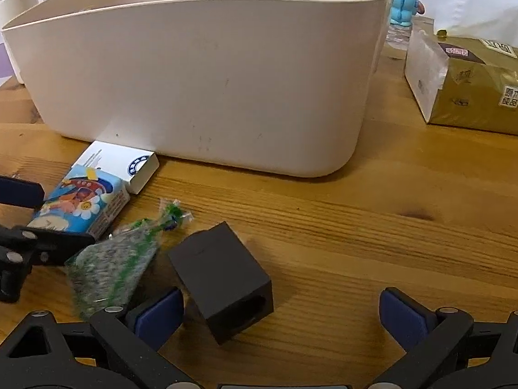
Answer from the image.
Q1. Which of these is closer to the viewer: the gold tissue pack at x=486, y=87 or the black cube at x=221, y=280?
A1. the black cube

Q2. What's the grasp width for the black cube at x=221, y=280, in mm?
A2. approx. 31 millimetres

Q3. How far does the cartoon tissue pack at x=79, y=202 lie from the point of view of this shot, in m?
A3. approx. 0.179 metres

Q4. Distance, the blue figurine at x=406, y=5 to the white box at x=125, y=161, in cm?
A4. approx. 44.0 centimetres

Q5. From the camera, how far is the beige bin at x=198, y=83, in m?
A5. approx. 0.165 metres

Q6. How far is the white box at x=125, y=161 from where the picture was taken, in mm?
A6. approx. 212 millimetres

